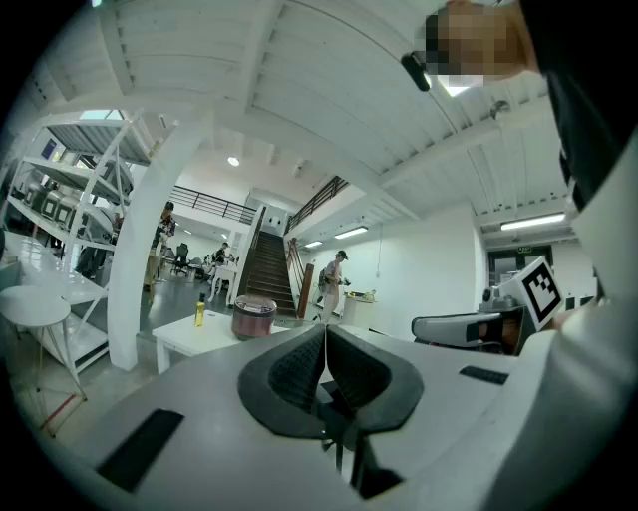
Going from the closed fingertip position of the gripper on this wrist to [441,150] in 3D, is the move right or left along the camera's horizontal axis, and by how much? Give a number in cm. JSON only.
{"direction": "right", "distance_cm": 129.0}

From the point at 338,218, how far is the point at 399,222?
133.9 centimetres

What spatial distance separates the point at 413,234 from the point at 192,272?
688.9 cm

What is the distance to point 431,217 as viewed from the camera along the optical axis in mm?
2397

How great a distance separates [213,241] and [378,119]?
7.46m

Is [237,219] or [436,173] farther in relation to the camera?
[237,219]

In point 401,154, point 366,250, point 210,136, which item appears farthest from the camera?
point 210,136

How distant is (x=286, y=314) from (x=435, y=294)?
295.8cm

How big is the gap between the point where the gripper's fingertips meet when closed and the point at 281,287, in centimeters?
405.7

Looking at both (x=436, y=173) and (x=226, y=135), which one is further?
(x=226, y=135)

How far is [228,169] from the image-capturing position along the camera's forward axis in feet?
20.08

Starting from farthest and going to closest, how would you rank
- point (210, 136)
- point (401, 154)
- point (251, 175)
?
point (251, 175) → point (210, 136) → point (401, 154)

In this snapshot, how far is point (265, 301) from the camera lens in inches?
34.31

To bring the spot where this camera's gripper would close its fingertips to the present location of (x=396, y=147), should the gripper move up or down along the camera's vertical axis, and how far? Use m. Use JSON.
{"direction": "up", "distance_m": 1.343}

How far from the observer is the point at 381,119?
120.6 cm

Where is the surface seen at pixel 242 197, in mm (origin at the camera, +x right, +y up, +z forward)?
(-3970, 2782, 6685)

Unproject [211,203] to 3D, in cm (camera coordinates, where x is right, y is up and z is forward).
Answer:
(-509.5, 230.2, 579.7)

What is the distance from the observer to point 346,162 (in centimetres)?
176.9

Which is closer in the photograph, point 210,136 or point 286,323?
point 286,323

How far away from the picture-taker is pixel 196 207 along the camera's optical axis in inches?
218.36

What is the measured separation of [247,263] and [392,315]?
3.05 meters

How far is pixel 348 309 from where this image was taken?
2.86 metres

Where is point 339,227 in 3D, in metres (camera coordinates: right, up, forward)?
(0.475, 0.754, 4.266)

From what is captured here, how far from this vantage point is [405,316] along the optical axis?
241.5 cm

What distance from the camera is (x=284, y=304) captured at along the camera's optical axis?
3444mm

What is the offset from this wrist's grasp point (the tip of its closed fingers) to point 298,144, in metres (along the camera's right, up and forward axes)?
(-0.295, 1.340, 1.426)

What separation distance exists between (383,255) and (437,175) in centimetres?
196.4
